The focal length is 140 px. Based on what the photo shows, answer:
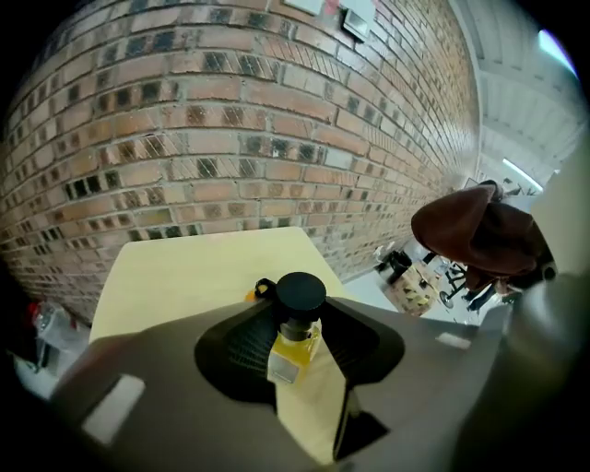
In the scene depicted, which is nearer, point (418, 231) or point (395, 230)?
point (418, 231)

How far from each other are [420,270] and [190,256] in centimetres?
182.1

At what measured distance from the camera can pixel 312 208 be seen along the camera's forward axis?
509 mm

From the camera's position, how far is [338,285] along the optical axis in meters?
0.340

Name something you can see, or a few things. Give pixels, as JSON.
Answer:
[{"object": "cloth", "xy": [485, 230]}]

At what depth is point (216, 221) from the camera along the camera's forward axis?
1.237ft

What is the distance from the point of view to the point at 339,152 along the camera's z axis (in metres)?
0.403

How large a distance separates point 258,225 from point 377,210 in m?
0.648

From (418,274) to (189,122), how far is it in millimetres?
1828

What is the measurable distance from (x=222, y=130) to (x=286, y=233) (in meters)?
0.347

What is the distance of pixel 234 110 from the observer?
230mm

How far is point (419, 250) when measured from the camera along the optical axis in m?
1.310

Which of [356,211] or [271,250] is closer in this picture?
[271,250]

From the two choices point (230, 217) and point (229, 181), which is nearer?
point (229, 181)

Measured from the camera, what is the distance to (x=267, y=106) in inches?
9.88

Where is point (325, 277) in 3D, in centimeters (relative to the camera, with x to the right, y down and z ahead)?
(7.6, 12.3, 35.3)

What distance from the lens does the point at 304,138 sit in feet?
1.102

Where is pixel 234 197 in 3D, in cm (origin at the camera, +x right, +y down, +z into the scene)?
(-17.3, -9.4, 36.1)
